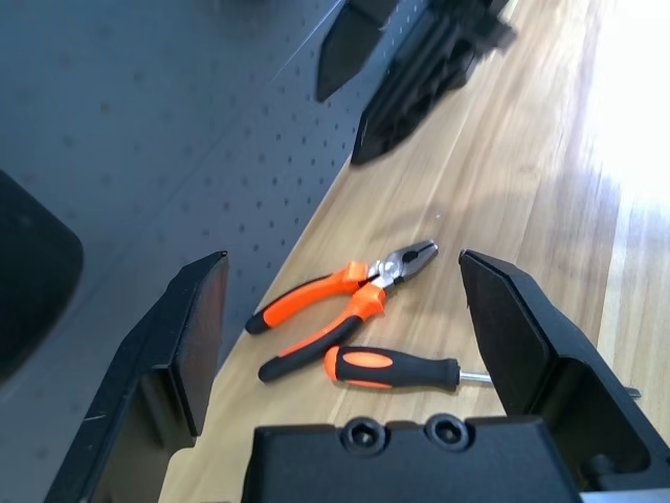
- Is the screwdriver handle seen at (373,367) narrow enough for a parallel gripper with a 1.7 inches stroke? Reply YES or NO.
- YES
- The direction from the pliers seen at (366,282) to the screwdriver handle seen at (373,367) in the image: down or up?
- down
